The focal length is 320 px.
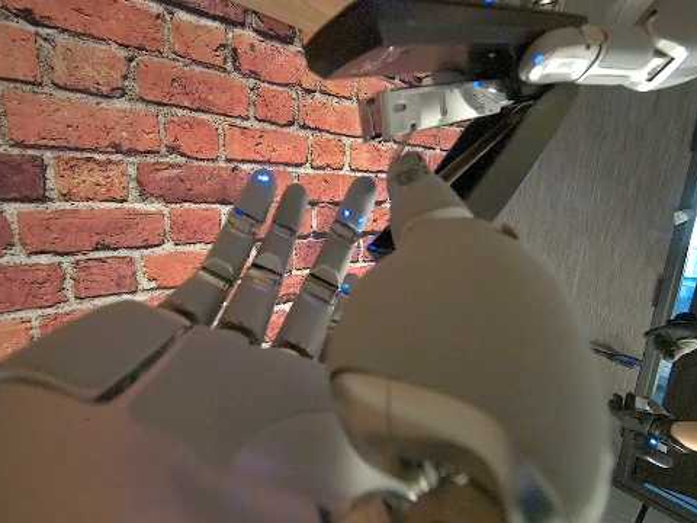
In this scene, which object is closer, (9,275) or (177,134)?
(9,275)

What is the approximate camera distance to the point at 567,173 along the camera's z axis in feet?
5.675

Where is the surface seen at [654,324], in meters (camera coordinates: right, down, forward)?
(1.320, 0.259, 1.553)

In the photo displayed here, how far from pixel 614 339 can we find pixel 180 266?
6.301 feet

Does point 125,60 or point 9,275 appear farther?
point 125,60

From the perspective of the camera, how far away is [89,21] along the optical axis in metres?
0.411

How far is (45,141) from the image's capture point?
394mm

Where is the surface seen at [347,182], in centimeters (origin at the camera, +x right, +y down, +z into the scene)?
(-0.6, -16.5, 74.5)

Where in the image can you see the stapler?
(427, 37)

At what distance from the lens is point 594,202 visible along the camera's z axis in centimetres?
167.1

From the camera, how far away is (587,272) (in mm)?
1716

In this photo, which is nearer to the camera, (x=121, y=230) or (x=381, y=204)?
(x=121, y=230)

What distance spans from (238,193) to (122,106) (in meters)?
0.204

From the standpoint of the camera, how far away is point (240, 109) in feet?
1.839

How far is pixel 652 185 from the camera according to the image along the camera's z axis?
5.048ft

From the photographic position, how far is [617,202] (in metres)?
1.616

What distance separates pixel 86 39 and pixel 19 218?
0.239 m

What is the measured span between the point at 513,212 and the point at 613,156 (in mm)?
461
